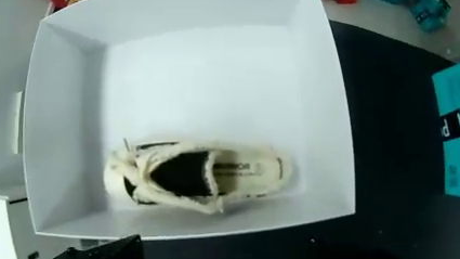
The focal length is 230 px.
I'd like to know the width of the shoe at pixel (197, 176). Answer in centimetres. about 7.4 cm
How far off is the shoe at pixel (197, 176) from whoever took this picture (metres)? about 0.280 m
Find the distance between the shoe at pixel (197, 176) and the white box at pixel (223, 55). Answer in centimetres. about 19.8 cm
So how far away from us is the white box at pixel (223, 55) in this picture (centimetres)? about 33.9 cm
